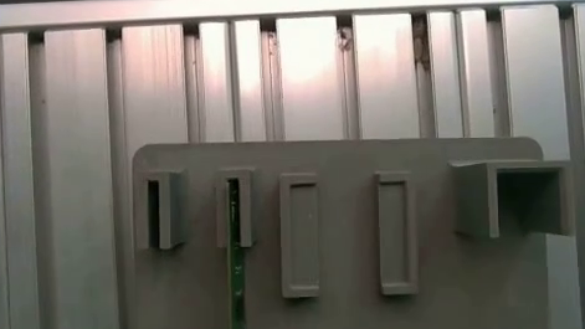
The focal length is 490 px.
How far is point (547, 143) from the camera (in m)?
0.258
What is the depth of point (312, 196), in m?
0.237
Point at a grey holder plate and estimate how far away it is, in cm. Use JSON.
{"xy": [358, 260], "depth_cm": 24.4}
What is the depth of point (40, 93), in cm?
25.5
